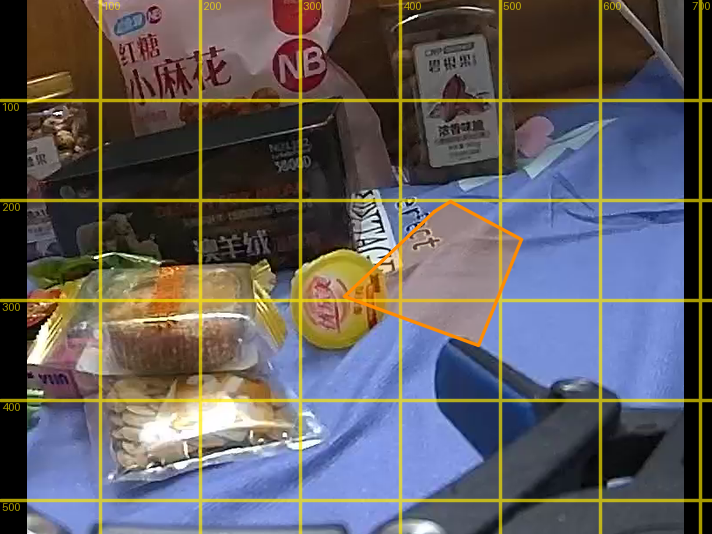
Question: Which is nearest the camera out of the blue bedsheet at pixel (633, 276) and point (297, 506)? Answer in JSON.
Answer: {"estimate": "point (297, 506)"}

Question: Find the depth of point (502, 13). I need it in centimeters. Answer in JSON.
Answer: {"estimate_cm": 56.7}

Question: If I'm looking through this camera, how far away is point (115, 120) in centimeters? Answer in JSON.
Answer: {"estimate_cm": 58.3}

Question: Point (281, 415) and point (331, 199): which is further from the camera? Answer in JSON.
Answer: {"estimate": "point (331, 199)"}

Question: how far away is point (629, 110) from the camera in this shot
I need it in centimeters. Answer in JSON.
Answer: {"estimate_cm": 53.4}

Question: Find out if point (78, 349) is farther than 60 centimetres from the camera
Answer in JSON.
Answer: {"estimate": false}

